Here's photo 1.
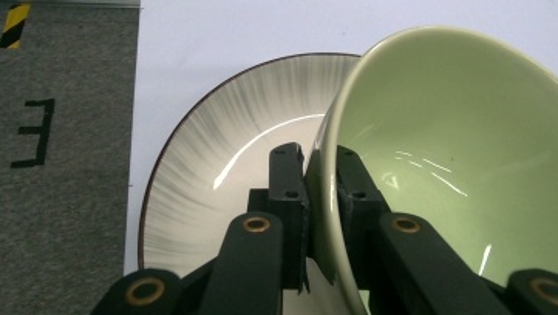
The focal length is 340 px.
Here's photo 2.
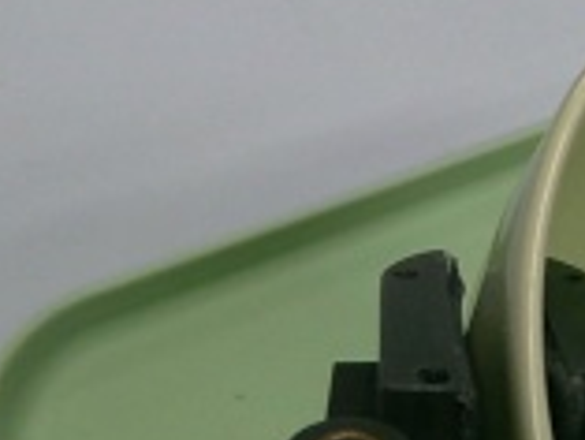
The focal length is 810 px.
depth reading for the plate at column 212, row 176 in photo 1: 6.2 inches
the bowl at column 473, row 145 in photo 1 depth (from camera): 5.3 inches
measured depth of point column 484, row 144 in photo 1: 5.2 inches
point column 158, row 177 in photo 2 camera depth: 9.0 inches
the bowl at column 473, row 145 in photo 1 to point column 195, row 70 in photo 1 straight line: 5.9 inches
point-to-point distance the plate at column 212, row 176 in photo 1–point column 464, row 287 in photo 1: 4.8 inches
